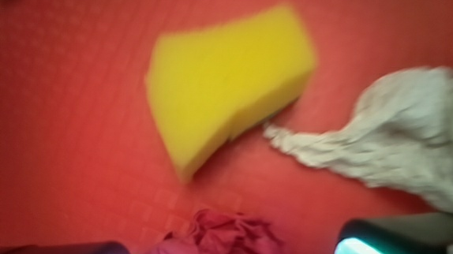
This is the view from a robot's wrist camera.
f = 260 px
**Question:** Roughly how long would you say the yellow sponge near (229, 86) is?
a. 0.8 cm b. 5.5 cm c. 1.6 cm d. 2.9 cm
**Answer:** b

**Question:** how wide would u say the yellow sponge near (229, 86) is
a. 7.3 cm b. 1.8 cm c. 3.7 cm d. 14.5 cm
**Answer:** c

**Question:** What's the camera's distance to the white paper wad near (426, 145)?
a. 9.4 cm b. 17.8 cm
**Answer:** a

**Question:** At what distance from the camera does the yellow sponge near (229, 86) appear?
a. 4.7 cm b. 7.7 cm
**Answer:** b

